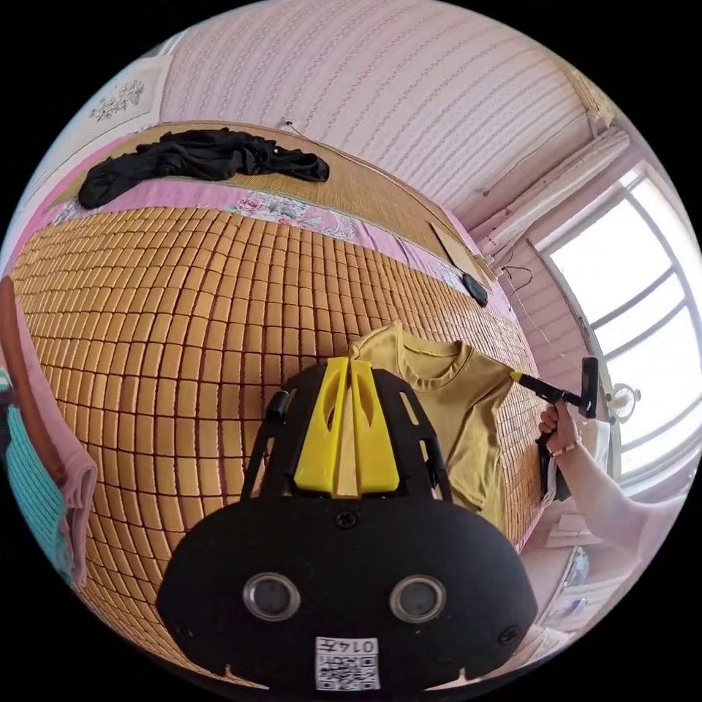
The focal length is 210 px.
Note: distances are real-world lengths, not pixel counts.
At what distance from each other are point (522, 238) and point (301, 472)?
2199 millimetres

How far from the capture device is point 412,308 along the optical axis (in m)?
0.441

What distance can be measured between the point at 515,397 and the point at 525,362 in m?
0.360

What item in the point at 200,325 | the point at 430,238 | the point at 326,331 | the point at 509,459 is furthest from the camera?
the point at 430,238

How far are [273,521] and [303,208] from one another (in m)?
0.561

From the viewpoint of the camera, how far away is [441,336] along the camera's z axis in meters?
0.460

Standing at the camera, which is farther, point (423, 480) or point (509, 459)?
point (509, 459)

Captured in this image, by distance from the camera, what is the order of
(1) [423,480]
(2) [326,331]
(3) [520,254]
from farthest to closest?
(3) [520,254] > (2) [326,331] > (1) [423,480]

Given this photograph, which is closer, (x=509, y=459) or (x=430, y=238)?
(x=509, y=459)

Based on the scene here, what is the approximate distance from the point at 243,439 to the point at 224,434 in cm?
2.2

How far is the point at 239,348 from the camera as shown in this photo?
0.759 feet

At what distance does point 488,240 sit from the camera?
1.360 meters

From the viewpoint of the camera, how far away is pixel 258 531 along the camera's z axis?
0.040 meters

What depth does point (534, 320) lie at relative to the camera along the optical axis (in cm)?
127.6

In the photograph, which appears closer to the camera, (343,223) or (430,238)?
(343,223)

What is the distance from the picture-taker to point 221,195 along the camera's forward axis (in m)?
0.305

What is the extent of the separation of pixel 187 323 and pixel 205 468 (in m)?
0.169

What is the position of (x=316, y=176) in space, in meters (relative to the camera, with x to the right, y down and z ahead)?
(-0.120, -0.576, 0.497)

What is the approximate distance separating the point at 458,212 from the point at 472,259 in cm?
83.6

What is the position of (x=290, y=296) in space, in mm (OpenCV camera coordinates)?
(-98, -94, 298)

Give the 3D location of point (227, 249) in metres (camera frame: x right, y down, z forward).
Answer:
(-0.206, -0.176, 0.270)

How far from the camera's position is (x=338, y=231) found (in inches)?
17.18

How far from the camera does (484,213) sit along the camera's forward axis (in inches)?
53.35
